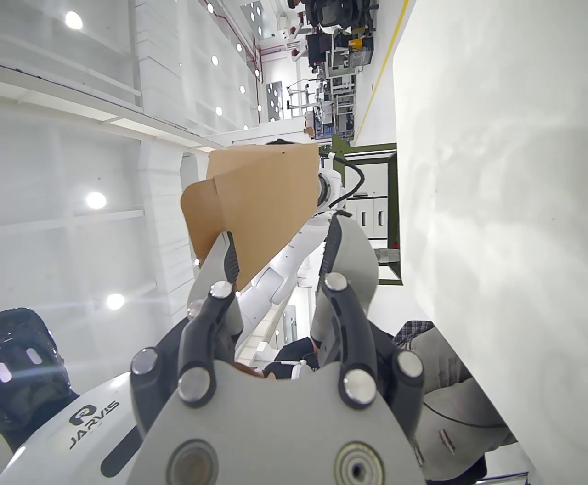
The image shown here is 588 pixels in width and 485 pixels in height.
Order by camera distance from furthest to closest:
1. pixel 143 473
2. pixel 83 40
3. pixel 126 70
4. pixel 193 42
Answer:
pixel 193 42 > pixel 126 70 > pixel 83 40 > pixel 143 473

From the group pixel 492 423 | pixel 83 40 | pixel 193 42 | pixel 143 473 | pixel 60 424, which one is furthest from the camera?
pixel 193 42

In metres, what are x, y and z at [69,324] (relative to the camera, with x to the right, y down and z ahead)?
(-3.123, 1.286, 3.081)

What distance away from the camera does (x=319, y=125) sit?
578.7 cm

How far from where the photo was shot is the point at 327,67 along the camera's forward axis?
4.135 m

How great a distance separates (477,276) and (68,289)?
4488 millimetres

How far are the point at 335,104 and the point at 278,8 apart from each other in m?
2.799

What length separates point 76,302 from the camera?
3184mm

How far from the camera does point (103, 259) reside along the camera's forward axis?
3528 millimetres

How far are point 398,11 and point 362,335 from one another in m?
3.576

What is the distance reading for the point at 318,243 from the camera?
1.733ft

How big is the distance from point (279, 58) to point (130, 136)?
5.028 m

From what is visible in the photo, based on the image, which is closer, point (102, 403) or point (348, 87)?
point (102, 403)

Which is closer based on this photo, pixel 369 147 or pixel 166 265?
pixel 369 147

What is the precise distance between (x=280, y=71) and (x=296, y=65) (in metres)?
0.549

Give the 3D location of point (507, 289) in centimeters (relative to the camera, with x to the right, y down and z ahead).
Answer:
(23.7, 5.4, 21.1)

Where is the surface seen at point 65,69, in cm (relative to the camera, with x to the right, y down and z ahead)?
(-306.1, -239.0, 280.2)

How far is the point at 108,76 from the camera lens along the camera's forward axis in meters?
3.365

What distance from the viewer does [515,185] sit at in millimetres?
190

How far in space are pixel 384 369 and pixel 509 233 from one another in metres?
0.244

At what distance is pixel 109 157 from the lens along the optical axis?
142.74 inches

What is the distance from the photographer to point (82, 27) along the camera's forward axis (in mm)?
2930

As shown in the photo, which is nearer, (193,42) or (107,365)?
(107,365)
